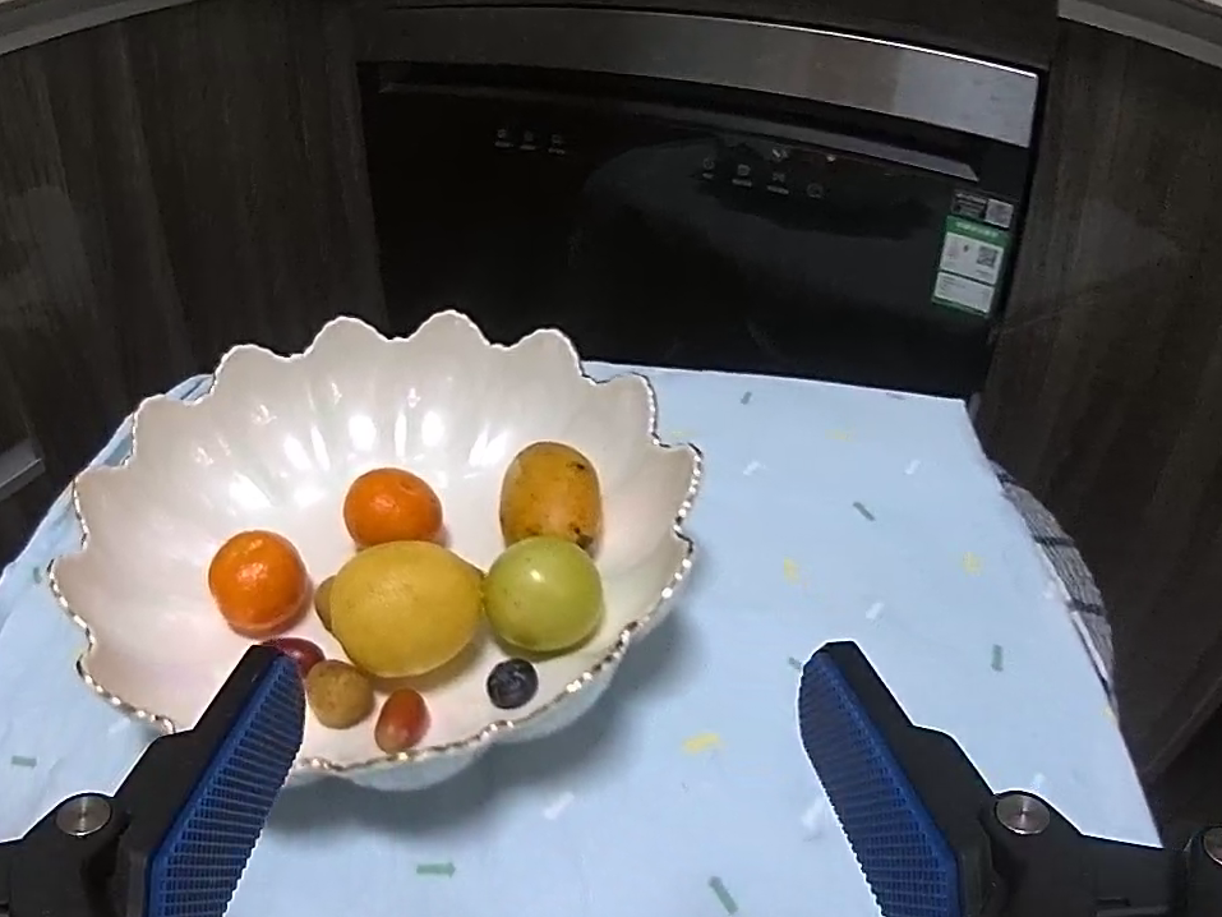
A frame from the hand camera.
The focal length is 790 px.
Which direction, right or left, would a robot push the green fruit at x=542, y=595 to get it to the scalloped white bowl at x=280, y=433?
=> Left.
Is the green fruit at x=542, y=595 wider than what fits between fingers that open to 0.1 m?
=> Nope.
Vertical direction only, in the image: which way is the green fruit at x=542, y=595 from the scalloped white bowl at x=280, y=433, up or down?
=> Down.
